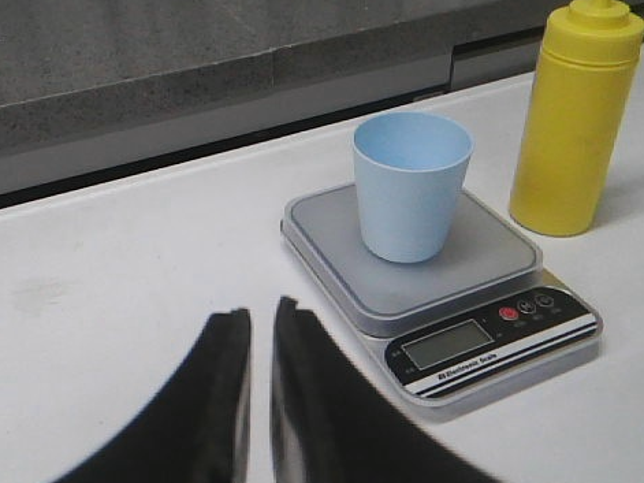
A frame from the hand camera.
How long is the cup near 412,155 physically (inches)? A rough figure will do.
4 in
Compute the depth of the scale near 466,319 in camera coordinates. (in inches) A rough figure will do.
17 in
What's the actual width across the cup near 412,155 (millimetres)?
65 mm
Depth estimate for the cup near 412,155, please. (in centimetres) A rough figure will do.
46 cm
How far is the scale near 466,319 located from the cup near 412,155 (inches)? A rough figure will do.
4 in
